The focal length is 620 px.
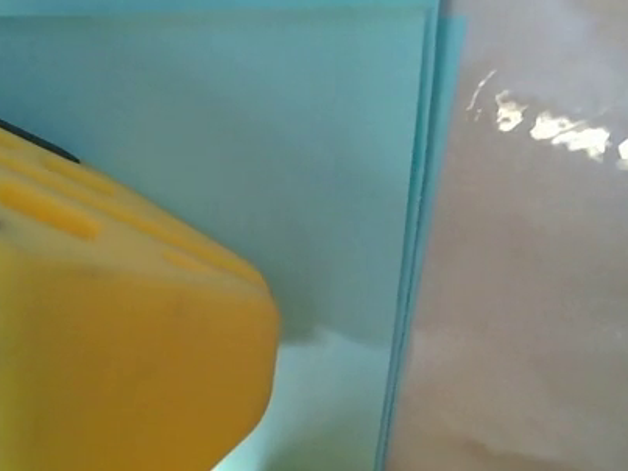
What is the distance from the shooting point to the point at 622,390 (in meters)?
0.06

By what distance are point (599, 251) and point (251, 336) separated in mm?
37

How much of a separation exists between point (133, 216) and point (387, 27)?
0.04 meters

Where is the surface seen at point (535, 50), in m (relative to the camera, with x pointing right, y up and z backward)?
(0.022, 0.018, -0.065)

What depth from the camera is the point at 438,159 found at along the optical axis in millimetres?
72

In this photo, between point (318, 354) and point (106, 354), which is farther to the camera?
point (318, 354)

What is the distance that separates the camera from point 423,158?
2.85 inches

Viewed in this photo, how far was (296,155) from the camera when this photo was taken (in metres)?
0.08

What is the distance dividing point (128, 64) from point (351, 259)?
47 millimetres

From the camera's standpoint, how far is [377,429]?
79 millimetres

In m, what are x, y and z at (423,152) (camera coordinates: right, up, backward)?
(0.012, 0.009, -0.072)

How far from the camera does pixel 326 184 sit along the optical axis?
80mm

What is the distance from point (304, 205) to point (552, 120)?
3.1 centimetres

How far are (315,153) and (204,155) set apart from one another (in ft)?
0.06

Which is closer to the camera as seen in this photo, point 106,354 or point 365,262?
point 106,354

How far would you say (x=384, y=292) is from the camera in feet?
0.25

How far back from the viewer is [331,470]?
84 mm

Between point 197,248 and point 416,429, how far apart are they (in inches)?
1.42

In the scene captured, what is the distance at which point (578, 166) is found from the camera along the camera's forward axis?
2.51 inches

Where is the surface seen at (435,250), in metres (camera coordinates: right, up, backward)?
(0.014, -0.002, -0.073)

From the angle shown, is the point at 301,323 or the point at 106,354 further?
the point at 301,323
